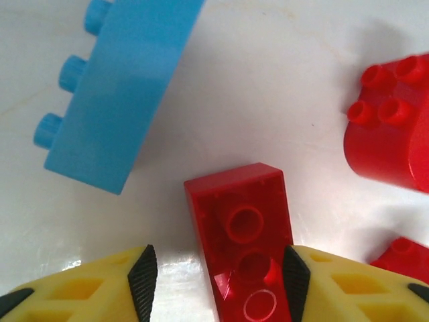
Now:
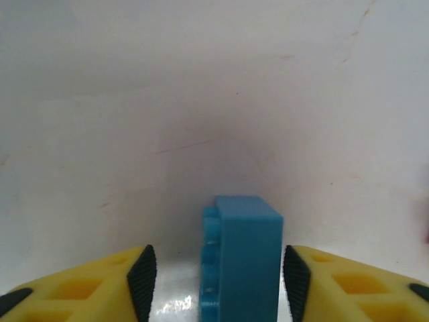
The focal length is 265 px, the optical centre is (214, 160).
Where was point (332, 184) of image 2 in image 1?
[268, 17]
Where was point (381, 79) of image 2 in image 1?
out of view
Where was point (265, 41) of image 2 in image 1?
out of view
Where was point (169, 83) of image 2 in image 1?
out of view
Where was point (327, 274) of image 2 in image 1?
on the gripper
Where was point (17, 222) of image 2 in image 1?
out of view
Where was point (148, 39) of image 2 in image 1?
out of view
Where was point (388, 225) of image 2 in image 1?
[315, 85]
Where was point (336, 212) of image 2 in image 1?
[266, 52]
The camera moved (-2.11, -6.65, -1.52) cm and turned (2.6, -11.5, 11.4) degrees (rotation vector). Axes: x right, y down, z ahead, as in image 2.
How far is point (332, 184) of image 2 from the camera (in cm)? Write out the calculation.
Match in image 1: (268, 17)
Lens distortion: small
Corrected for the turn = (268, 17) rotated by (-2.6, 11.5, -11.4) degrees = (294, 12)
Disparity in y = 12 - 184 = -172 px
Pixels from centre = 12 - 160 = -148 px
Depth = (focal length · move down - pixels from centre · move ahead) / disparity = (265 · (-6.65) - (-148) · (-1.52)) / (-172) = (-1762.25 - 224.96) / (-172) = -1987.21 / (-172) = 11.6 cm
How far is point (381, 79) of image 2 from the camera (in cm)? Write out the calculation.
Match in image 1: out of view, so can't triangulate
Depth by eye ≈ 11.3 cm
